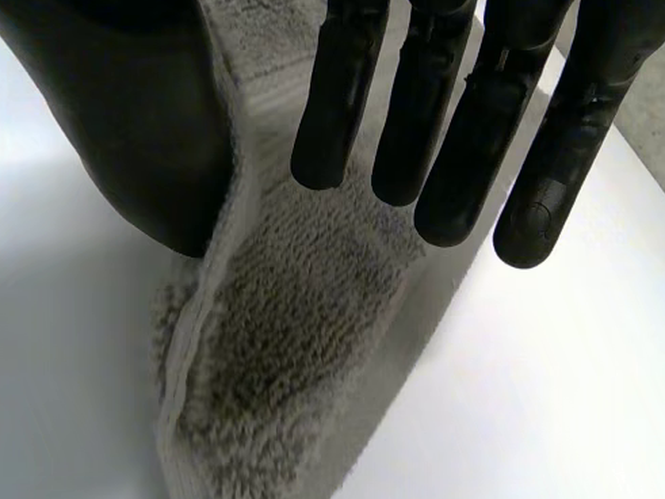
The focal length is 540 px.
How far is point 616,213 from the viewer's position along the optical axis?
0.434 m

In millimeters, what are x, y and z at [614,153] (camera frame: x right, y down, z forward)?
(276, -94, 509)

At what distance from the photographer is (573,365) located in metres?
0.303

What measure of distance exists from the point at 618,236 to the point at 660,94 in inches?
8.44

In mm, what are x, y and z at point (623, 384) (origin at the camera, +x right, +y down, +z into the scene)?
(181, 84, 318)

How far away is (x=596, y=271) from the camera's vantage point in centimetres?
36.5

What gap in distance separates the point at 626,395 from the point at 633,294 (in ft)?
0.301

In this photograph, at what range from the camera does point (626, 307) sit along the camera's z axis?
361 mm

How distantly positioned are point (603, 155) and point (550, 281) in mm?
226

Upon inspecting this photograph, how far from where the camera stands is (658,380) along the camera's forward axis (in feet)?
1.113

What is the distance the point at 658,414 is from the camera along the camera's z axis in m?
0.323

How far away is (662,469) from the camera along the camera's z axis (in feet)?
0.991

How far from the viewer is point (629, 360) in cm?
33.3

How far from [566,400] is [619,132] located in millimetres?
382

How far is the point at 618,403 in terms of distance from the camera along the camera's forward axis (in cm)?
30.7

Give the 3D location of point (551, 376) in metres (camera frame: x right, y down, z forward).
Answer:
(0.123, 0.071, 0.291)
